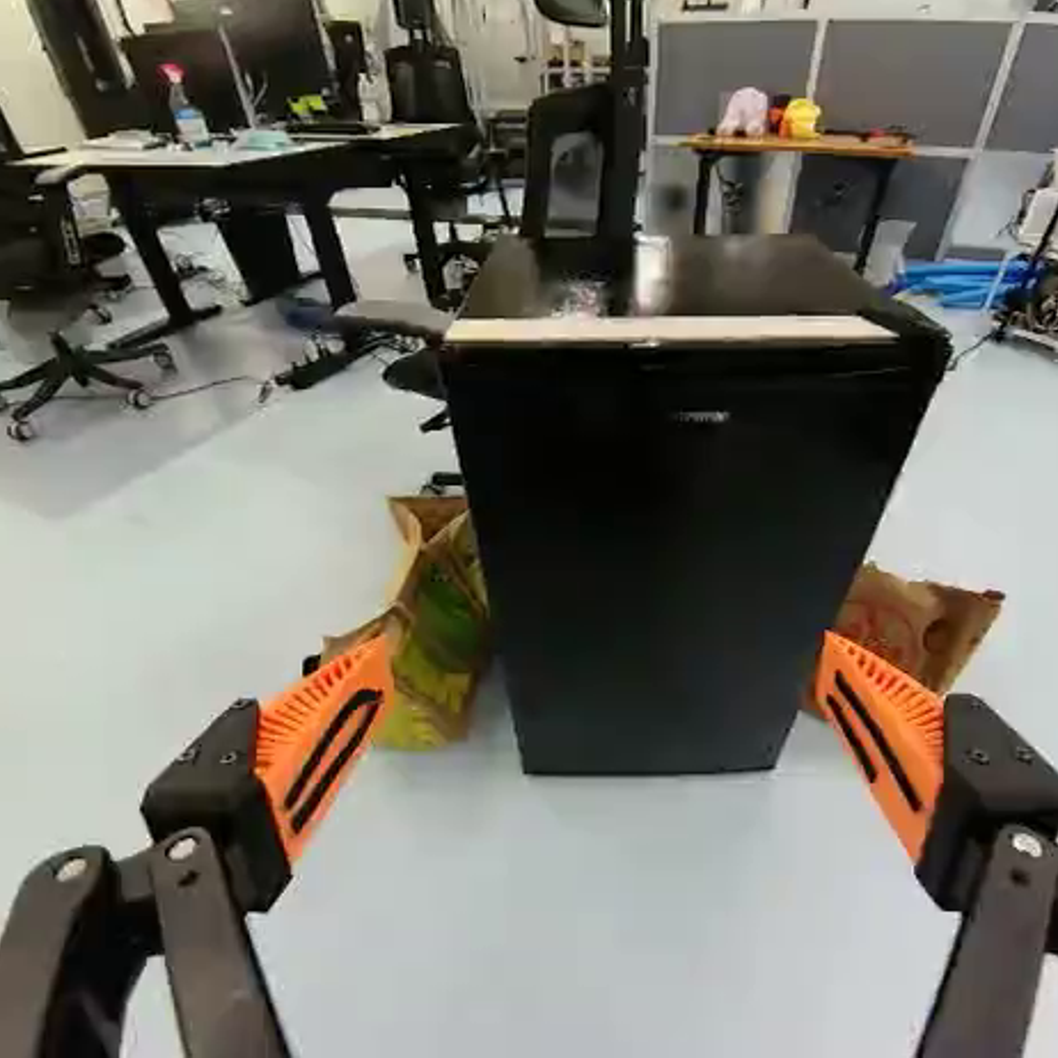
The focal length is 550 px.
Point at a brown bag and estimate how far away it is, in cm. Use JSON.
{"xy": [921, 621], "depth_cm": 94.6}
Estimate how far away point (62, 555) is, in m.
1.446
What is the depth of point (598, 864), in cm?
88.0
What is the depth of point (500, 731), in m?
1.053
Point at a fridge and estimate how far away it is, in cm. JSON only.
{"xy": [669, 646], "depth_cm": 74.2}
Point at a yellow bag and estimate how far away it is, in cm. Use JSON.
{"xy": [436, 646], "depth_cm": 103.5}
